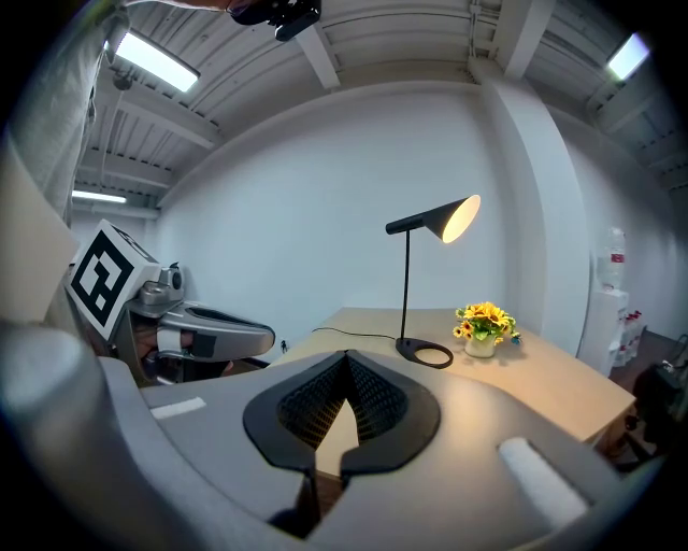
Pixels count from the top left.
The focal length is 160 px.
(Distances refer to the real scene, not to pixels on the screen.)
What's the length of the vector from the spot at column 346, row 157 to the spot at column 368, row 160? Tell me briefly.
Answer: Best guess: 169 mm.
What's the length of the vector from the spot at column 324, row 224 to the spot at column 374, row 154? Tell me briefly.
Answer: Best guess: 635 mm.
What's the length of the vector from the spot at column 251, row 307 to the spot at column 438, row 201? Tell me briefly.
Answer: Best guess: 1767 mm.
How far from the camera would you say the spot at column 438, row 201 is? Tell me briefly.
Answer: Around 923 mm.
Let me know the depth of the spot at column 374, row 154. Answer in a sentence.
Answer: It's roughly 1010 mm from the lens.
